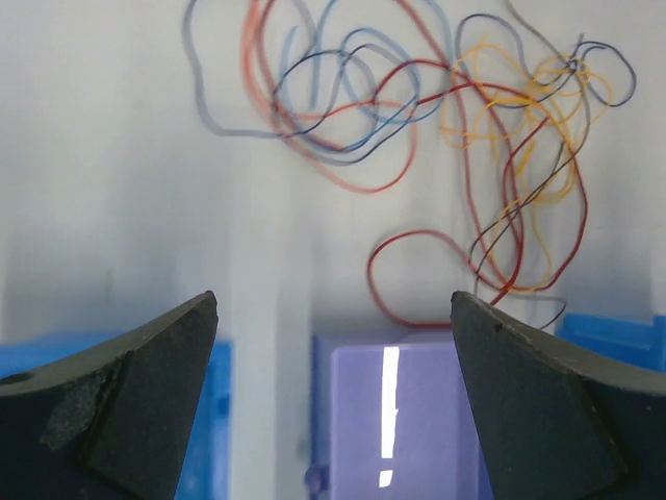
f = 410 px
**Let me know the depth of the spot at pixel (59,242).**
It's about 12.2 inches away.

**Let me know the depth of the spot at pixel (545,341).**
It's about 3.8 inches away.

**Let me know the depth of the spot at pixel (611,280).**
It's about 17.3 inches away.

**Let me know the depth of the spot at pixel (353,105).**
It's about 14.5 inches away.

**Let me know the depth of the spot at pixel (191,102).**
It's about 13.2 inches away.

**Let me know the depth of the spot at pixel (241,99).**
It's about 13.6 inches away.

